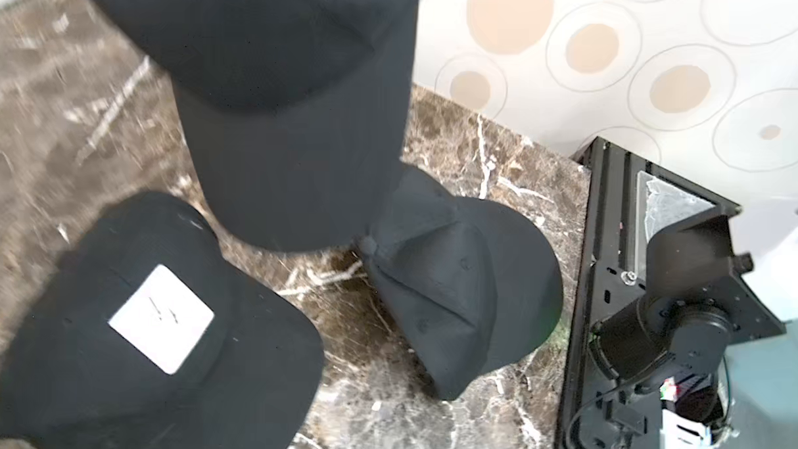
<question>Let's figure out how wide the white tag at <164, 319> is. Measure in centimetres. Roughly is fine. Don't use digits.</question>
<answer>Five centimetres.</answer>
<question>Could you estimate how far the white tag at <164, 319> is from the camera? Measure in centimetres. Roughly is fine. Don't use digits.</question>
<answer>Twenty-nine centimetres.</answer>
